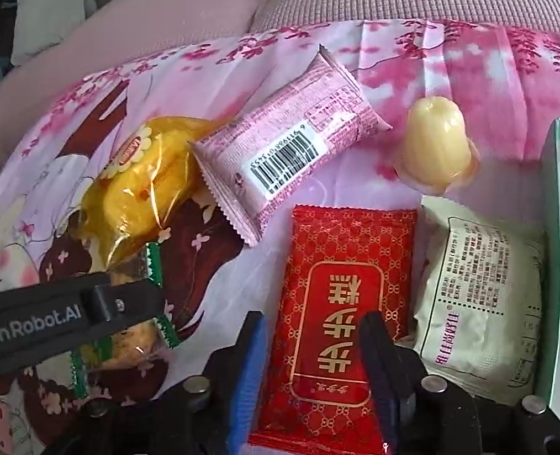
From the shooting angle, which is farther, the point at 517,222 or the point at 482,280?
the point at 517,222

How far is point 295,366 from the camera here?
13.0 centimetres

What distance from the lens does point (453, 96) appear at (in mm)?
182

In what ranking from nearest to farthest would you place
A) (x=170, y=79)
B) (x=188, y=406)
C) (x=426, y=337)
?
(x=188, y=406) → (x=426, y=337) → (x=170, y=79)

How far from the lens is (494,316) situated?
103mm

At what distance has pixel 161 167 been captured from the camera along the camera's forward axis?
173 millimetres

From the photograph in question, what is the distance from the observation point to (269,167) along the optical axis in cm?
16.2

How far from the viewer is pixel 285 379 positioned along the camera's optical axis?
0.424 ft

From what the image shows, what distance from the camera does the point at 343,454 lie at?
105 mm

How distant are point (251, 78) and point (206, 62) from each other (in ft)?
0.24

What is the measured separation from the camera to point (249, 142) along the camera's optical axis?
16.0cm

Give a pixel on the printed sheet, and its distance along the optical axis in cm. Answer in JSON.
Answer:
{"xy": [469, 63], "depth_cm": 19.4}

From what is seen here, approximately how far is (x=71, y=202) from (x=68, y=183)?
0.03 meters

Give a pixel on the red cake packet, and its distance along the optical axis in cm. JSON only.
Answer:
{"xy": [337, 328], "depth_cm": 13.1}

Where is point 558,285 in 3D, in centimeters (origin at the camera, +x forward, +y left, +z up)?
(9.0, -9.8, -2.1)

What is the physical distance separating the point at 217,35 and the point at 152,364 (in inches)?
15.48

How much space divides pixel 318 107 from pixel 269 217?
0.203 feet

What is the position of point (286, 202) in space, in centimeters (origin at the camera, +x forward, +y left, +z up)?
(17.9, -0.4, 1.3)

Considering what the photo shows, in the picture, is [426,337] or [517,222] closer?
[426,337]
